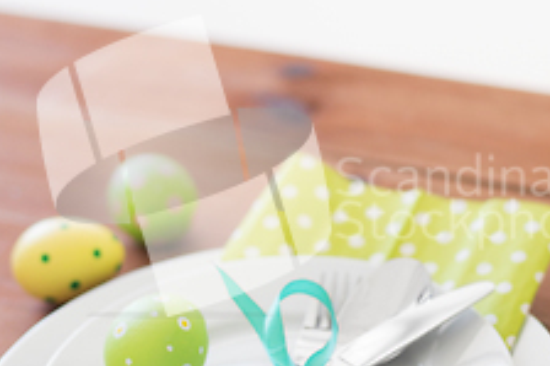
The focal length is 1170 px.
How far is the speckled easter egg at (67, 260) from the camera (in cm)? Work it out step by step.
Edge pixels: (10, 260), (124, 260)
Actual size: about 7.6 cm
Size in pixels = 124 - 10 = 114 px
Depth = focal length * actual size / size in pixels = 1170 * 7.6 / 114 = 78.0 cm
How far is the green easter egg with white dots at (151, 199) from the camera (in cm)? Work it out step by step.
Edge pixels: (148, 153), (148, 246)
Actual size: about 5.7 cm
Size in pixels = 246 - 153 = 93 px
Depth = focal length * actual size / size in pixels = 1170 * 5.7 / 93 = 71.7 cm
